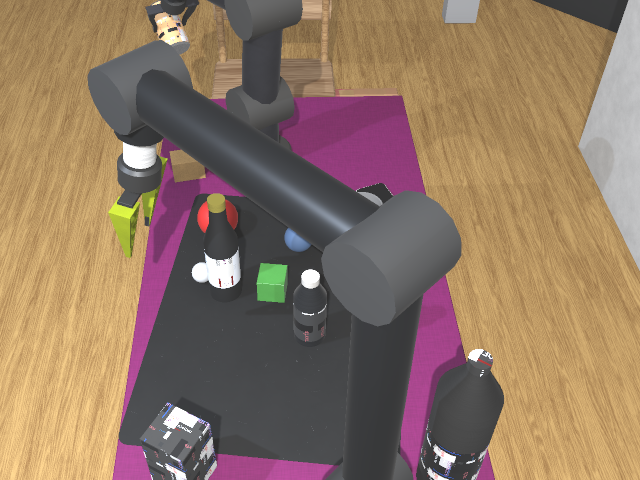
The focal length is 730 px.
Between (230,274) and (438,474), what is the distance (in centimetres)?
50.4

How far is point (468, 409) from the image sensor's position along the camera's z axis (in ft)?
3.01

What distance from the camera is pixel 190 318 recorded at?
4.344ft

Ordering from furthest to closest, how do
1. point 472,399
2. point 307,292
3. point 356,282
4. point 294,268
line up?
point 294,268 > point 307,292 > point 472,399 > point 356,282

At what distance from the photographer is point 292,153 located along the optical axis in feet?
2.51

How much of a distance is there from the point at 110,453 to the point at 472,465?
4.605 ft

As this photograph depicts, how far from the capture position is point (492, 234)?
9.090 ft

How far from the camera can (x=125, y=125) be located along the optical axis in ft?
3.00

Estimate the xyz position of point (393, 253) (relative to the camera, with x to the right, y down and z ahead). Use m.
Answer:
(0.064, 0.012, 0.634)

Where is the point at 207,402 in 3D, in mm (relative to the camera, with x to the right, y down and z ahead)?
(-186, 268, 1202)

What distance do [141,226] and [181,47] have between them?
1.13 metres

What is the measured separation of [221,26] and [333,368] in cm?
173.0

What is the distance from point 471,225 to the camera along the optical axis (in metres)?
2.80

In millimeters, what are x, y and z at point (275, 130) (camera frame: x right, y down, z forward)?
(-95, -234, 1559)

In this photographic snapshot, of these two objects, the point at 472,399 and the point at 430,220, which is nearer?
the point at 430,220

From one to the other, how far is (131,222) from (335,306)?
0.45m

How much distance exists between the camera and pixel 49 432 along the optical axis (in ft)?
7.05

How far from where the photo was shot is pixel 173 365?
1.25 metres

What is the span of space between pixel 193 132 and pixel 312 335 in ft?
1.78

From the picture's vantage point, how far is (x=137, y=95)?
888mm

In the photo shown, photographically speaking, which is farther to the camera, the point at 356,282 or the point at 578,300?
the point at 578,300

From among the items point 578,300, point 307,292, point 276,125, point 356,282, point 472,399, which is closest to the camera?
point 356,282
